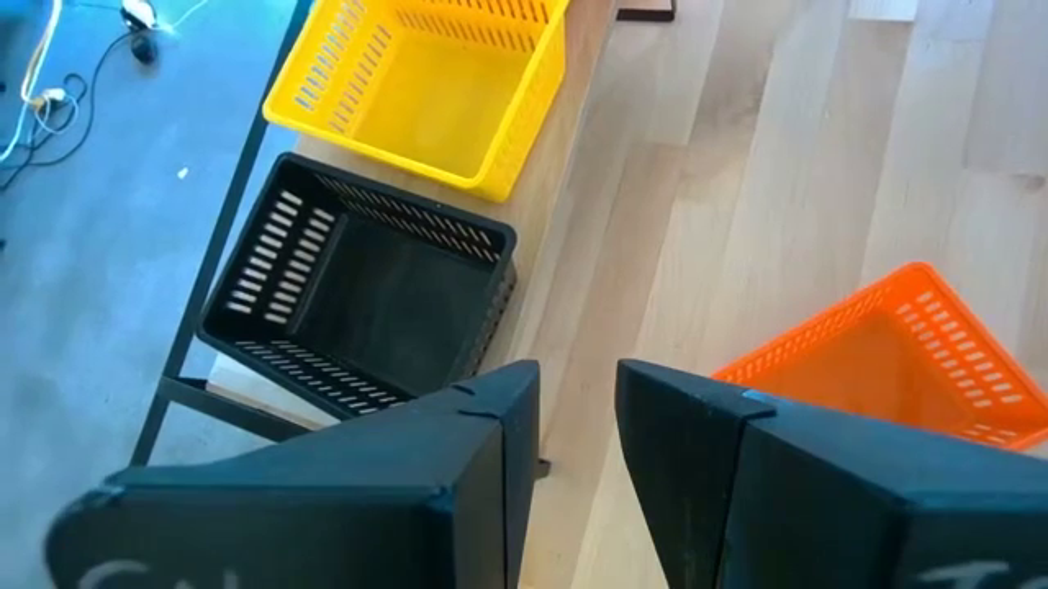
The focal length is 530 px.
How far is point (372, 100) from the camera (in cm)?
34.9
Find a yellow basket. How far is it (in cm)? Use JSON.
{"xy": [420, 79], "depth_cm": 34.4}
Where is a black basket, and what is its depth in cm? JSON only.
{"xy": [354, 310], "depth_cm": 32.7}
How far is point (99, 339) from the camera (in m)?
1.676
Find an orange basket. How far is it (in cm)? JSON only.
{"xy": [893, 359], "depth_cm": 35.6}
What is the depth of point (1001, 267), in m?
0.351
